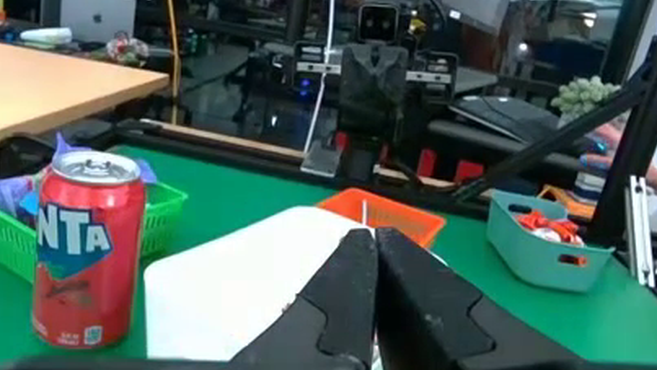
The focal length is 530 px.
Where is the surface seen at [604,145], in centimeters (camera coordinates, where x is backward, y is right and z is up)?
(-101.4, 51.8, 7.5)

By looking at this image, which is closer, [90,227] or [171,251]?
[90,227]

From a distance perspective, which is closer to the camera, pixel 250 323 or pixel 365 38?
pixel 250 323

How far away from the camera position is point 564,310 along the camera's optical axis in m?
0.556

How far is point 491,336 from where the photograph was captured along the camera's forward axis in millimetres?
64

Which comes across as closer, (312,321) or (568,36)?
(312,321)

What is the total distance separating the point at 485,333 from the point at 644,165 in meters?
0.781

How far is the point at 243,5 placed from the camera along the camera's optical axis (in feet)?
11.633

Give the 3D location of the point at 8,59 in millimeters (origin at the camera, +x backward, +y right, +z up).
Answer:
(-1094, -693, 272)

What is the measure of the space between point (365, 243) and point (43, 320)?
321mm

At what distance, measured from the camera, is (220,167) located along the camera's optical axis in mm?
772

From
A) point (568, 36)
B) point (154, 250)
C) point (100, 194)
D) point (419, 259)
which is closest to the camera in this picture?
point (419, 259)

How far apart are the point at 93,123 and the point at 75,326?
652mm

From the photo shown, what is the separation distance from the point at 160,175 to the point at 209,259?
0.370 m

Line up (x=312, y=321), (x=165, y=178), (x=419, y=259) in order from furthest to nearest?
(x=165, y=178) → (x=419, y=259) → (x=312, y=321)

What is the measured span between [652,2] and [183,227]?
3.447 m

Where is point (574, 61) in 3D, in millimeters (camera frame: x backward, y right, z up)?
(-3533, 1629, 826)

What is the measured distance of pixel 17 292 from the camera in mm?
393

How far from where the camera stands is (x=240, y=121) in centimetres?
367.1

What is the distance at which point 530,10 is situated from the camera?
138.55 inches

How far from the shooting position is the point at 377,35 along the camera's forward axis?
60.4 cm

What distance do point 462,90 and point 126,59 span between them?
53.96 inches

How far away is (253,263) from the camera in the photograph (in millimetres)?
396
